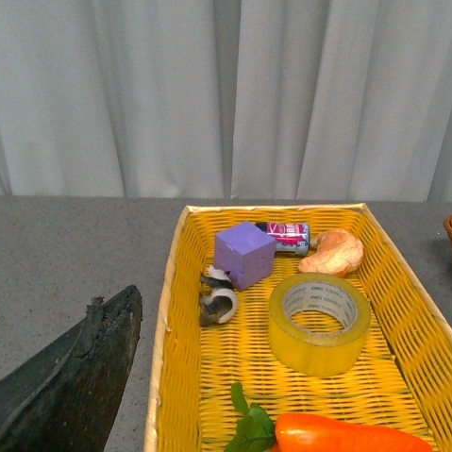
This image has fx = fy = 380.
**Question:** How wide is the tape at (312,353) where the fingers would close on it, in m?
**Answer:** Approx. 0.100 m.

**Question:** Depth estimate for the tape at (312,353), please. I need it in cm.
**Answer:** Approx. 37.1 cm.

